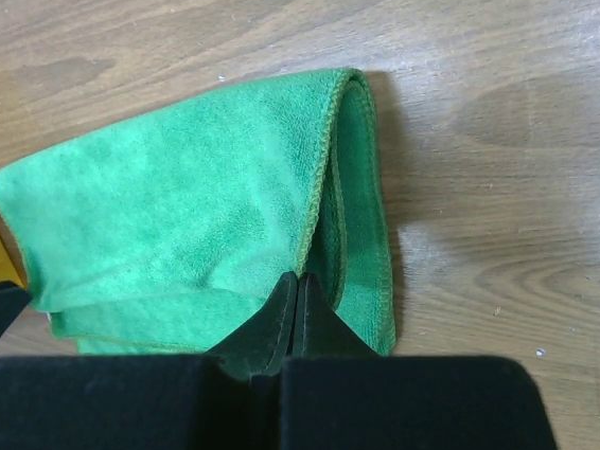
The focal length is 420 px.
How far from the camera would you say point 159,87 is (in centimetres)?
24.1

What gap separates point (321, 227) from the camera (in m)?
0.176

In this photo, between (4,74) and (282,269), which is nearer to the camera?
(282,269)

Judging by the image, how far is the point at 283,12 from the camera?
0.628ft

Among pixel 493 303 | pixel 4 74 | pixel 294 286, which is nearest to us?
pixel 294 286

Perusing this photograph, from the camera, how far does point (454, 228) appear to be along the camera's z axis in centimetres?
17.9

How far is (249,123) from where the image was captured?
0.195 m

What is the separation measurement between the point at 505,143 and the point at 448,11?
0.056 meters

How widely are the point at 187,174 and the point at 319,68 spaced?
9.3cm

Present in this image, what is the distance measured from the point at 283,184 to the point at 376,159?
4.3 cm

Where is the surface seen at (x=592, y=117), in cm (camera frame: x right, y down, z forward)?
(10.5, -3.9, 14.4)

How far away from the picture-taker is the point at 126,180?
0.840 feet

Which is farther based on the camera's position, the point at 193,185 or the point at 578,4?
the point at 193,185

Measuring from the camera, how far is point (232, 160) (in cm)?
21.1

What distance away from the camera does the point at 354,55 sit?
0.181 m

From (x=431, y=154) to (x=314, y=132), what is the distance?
5.2cm

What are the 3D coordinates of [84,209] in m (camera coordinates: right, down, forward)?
(-0.145, -0.011, 0.285)

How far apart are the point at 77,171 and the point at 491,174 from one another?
0.815ft

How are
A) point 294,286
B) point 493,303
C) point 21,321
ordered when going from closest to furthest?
point 294,286 → point 493,303 → point 21,321

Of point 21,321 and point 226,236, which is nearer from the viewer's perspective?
point 226,236

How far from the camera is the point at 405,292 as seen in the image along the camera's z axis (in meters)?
0.199

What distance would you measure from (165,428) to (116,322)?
0.320 metres

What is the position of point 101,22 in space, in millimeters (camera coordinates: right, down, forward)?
(-118, -120, 250)
